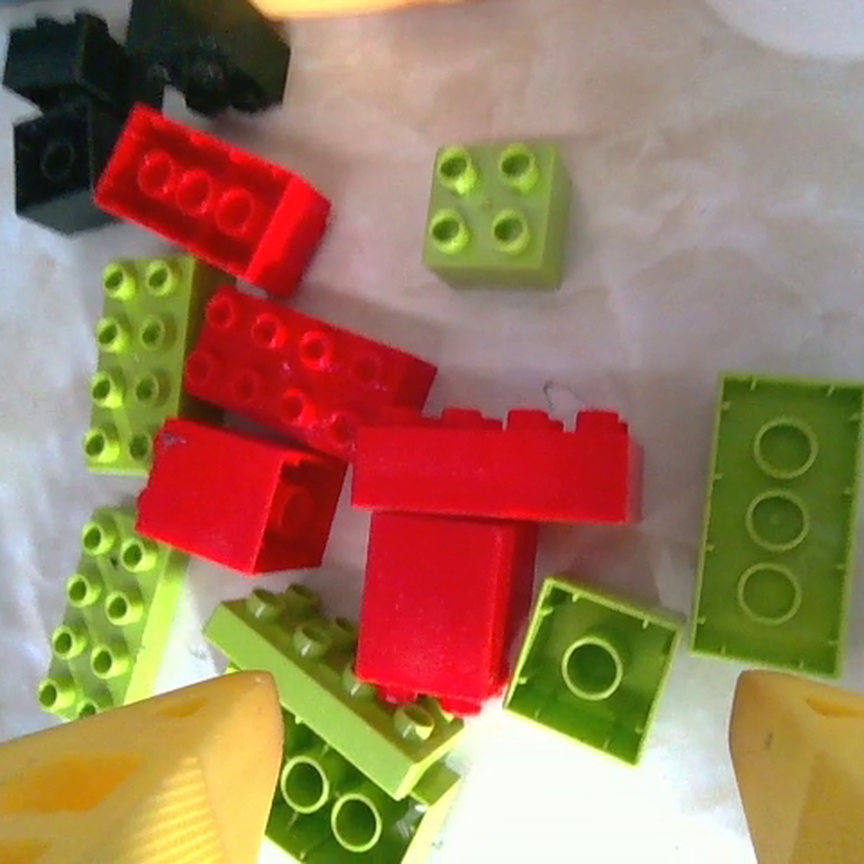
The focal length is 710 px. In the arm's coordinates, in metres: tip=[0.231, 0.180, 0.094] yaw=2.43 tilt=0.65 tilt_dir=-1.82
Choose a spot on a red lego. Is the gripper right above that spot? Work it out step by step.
Red lego: pixel (216, 198)
Where the gripper would land: (601, 636)
Gap right in the picture ≈ -0.106 m
Gap up in the picture ≈ 0.116 m
Picture right, in the arm's axes = (cos(yaw), sin(yaw)) = (cos(2.43), sin(2.43)) = (-0.757, 0.653)
Picture up, in the arm's axes = (-sin(yaw), cos(yaw)) = (-0.653, -0.757)
Move = gap right × picture right + gap up × picture up = -0.106 × (-0.757, 0.653) + 0.116 × (-0.653, -0.757) = (0.004, -0.157) m
Target = tip + move = (0.231, 0.180) + (0.004, -0.157) = (0.235, 0.023) m
Distance to move = √(0.004² + (-0.157)²) = 0.157 m
Lined up (within 0.02 m)? 0.157 ≥ 0.02, so no
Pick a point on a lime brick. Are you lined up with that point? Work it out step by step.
Lime brick: pixel (773, 598)
Where the gripper would land: (601, 636)
Gap right in the picture ≈ 0.037 m
Gap up in the picture ≈ 0.008 m
Picture right, in the arm's axes = (cos(yaw), sin(yaw)) = (cos(2.43), sin(2.43)) = (-0.757, 0.653)
Picture up, in the arm's axes = (-sin(yaw), cos(yaw)) = (-0.653, -0.757)
Move = gap right × picture right + gap up × picture up = 0.037 × (-0.757, 0.653) + 0.008 × (-0.653, -0.757) = (-0.033, 0.018) m
Target = tip + move = (0.231, 0.180) + (-0.033, 0.018) = (0.198, 0.198) m
Distance to move = √((-0.033)² + 0.018²) = 0.038 m
Lined up (within 0.02 m)? 0.038 ≥ 0.02, so no
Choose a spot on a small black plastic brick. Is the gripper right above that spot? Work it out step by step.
Small black plastic brick: pixel (220, 53)
Where the gripper would land: (601, 636)
Gap right in the picture ≈ -0.100 m
Gap up in the picture ≈ 0.154 m
Picture right, in the arm's axes = (cos(yaw), sin(yaw)) = (cos(2.43), sin(2.43)) = (-0.757, 0.653)
Picture up, in the arm's axes = (-sin(yaw), cos(yaw)) = (-0.653, -0.757)
Move = gap right × picture right + gap up × picture up = -0.100 × (-0.757, 0.653) + 0.154 × (-0.653, -0.757) = (-0.025, -0.182) m
Target = tip + move = (0.231, 0.180) + (-0.025, -0.182) = (0.206, -0.002) m
Distance to move = √((-0.025)² + (-0.182)²) = 0.184 m
Lined up (within 0.02 m)? 0.184 ≥ 0.02, so no
